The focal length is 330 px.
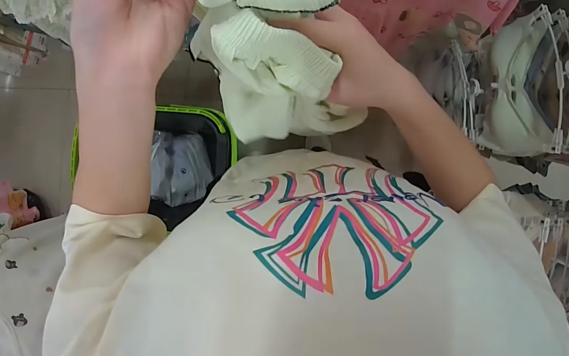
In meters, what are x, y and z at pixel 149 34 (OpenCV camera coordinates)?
(-0.074, -0.081, 0.159)

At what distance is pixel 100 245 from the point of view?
236mm

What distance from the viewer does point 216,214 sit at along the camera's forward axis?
0.23m

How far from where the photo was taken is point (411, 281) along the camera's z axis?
0.656ft

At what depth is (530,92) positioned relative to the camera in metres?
0.58

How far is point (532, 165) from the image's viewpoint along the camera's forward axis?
0.91 metres

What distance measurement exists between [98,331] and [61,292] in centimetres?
5.5

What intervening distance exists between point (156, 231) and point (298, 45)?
224 millimetres

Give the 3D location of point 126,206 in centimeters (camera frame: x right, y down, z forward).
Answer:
(-12.6, 2.4, 24.1)

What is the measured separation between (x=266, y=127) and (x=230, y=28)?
11.9 centimetres

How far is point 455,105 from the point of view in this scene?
889 millimetres

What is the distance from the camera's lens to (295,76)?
19.4cm

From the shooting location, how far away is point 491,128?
628mm

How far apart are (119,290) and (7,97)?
6.039 ft

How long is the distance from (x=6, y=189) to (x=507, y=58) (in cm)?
145.6

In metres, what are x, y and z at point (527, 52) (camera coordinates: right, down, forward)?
(0.538, -0.252, 0.522)

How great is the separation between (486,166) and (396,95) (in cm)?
15.5

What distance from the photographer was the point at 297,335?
0.554 feet
